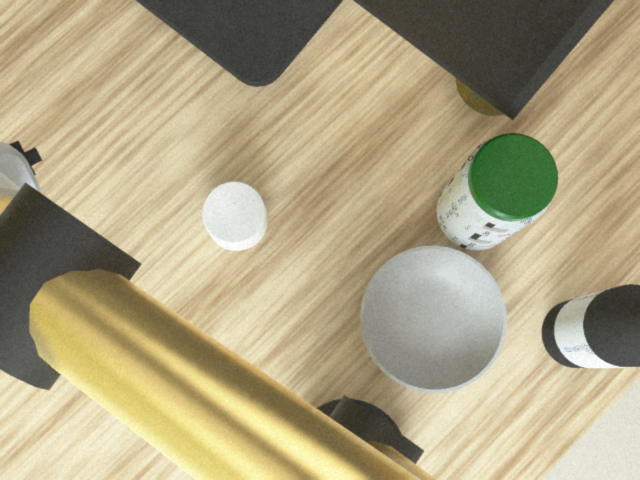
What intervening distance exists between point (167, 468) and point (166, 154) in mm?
275

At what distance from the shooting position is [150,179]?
0.787 m

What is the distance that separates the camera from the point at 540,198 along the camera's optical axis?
25.15 inches

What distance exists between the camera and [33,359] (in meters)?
0.424

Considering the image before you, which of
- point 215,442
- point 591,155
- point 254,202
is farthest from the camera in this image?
point 591,155

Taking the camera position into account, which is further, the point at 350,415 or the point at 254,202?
the point at 254,202

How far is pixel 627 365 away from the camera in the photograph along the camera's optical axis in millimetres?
634

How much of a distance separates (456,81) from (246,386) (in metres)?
0.491

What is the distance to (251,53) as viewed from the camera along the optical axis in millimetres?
797

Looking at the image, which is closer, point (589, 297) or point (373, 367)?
point (589, 297)

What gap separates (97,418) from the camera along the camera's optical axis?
75.4 cm

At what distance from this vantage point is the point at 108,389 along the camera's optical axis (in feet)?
1.300

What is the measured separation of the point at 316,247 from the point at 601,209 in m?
0.259

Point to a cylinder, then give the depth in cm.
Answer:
(235,215), 74.2 cm

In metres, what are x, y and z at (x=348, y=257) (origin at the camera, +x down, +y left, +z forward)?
(0.016, -0.025, 0.781)

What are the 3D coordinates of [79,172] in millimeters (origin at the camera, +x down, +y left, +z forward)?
(-60, 215, 786)

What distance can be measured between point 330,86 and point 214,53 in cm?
10.9

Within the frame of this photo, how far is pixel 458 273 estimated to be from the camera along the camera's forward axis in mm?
767
